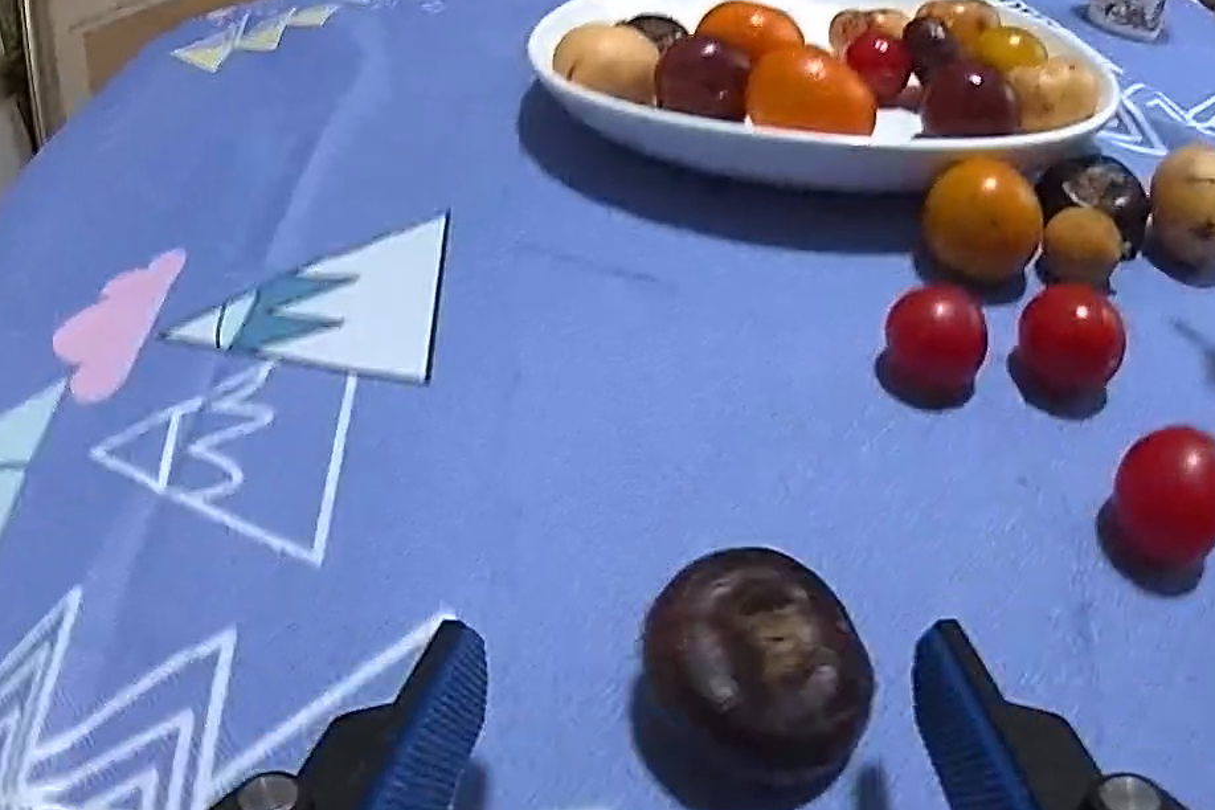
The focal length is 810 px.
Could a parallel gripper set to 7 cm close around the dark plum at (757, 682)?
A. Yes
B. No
A. Yes
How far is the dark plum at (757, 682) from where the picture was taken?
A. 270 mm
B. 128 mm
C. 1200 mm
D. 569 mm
B. 128 mm
